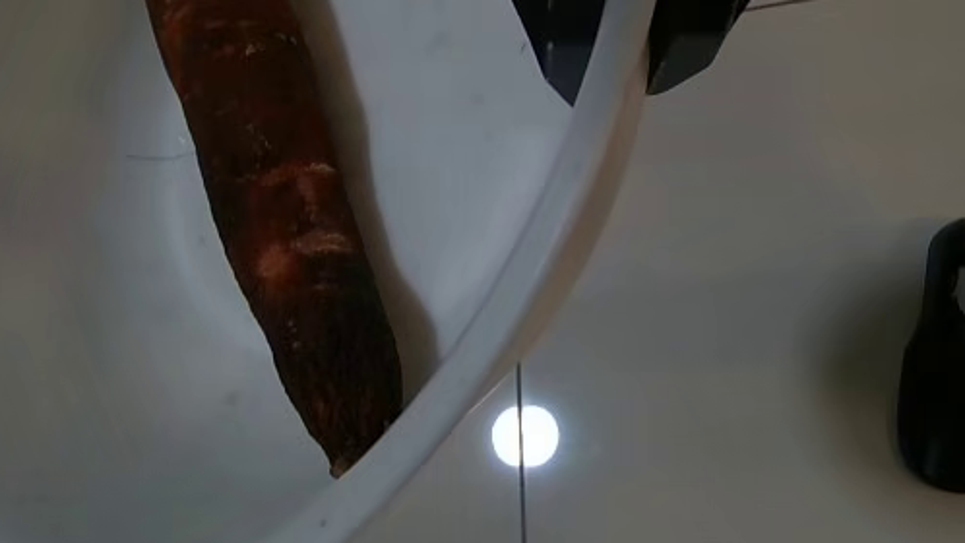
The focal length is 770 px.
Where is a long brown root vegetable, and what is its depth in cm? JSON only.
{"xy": [266, 187], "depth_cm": 12.5}
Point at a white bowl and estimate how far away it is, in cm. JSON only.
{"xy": [97, 458], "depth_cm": 13.6}
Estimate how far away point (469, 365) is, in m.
0.074
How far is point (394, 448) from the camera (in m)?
0.077
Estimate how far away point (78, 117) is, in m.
0.173
